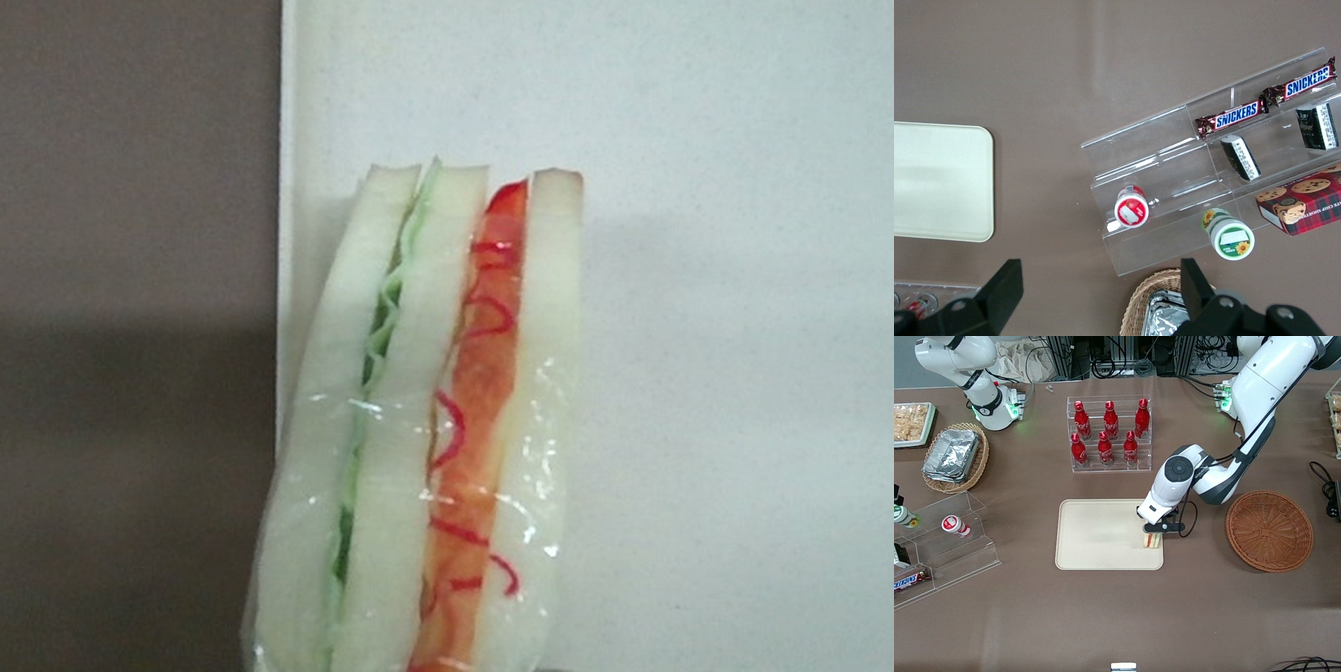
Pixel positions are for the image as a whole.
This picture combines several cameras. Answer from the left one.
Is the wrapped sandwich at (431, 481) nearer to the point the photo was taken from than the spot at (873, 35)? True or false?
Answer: true
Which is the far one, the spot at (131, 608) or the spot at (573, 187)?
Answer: the spot at (131, 608)
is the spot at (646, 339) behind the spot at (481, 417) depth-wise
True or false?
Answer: true
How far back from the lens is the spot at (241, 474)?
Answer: about 212 millimeters
